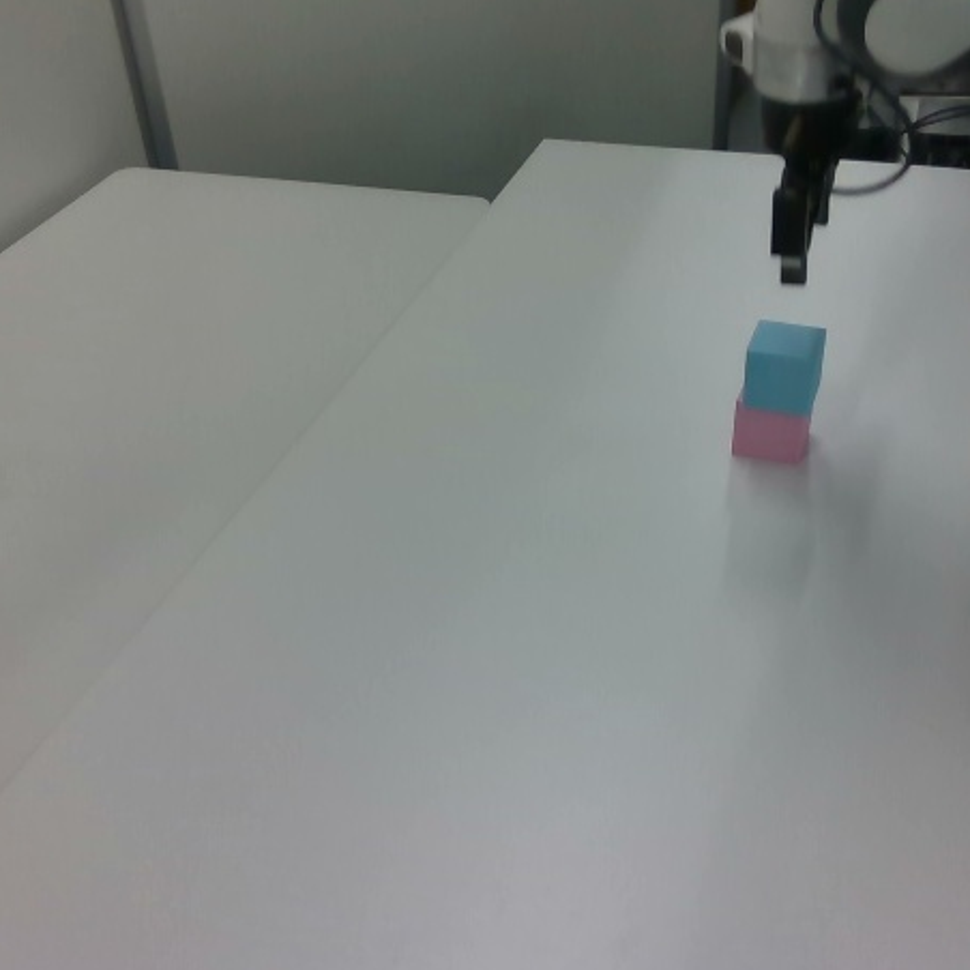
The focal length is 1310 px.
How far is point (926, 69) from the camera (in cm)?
87.5
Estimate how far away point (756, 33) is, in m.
1.01
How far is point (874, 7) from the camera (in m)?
0.86
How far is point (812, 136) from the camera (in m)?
1.04
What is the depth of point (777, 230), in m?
1.07
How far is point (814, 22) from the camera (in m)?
0.97
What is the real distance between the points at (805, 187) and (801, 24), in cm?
14.0
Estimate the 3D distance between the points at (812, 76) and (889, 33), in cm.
13.6
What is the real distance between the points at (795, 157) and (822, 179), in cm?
3.9
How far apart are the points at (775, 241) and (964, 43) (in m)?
0.25
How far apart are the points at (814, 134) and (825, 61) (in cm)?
6.5
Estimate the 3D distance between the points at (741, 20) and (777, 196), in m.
0.15
